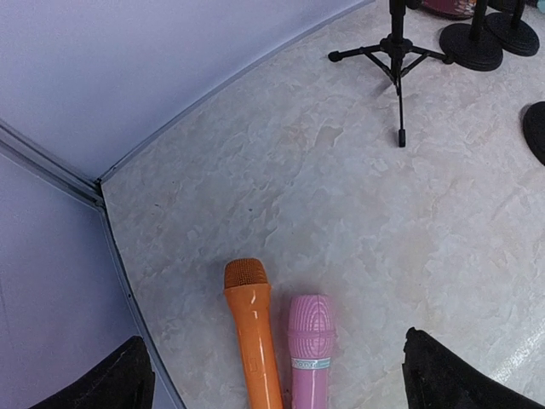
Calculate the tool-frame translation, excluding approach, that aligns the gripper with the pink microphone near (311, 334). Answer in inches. right by 1.3, down by 5.0
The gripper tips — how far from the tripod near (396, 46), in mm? 354
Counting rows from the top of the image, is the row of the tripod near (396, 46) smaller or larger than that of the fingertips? smaller
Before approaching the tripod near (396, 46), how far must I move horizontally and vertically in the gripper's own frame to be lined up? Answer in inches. right by 5.8, up by 4.9
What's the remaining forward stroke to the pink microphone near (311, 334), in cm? 11.2
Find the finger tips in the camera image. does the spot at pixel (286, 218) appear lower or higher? higher
